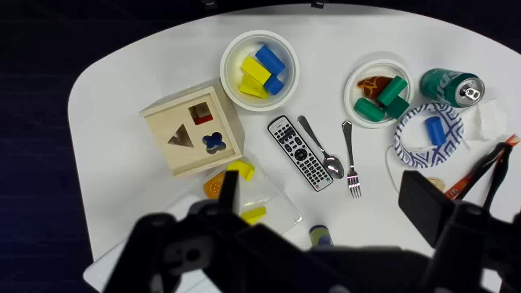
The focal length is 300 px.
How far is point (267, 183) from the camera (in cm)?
73.5
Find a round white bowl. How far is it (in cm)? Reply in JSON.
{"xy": [246, 44], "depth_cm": 60.1}
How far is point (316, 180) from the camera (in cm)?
71.8
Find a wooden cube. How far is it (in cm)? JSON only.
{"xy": [192, 118], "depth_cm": 53.3}
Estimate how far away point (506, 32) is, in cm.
129.4
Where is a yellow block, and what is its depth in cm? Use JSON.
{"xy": [250, 66], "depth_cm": 61.1}
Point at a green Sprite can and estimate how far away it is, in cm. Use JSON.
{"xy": [451, 86], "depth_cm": 55.7}
